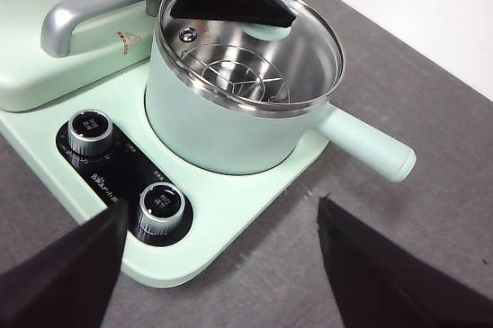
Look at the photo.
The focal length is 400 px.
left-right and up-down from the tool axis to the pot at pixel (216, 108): left: 5 mm, down: 27 mm
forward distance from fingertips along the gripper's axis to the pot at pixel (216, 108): 164 mm
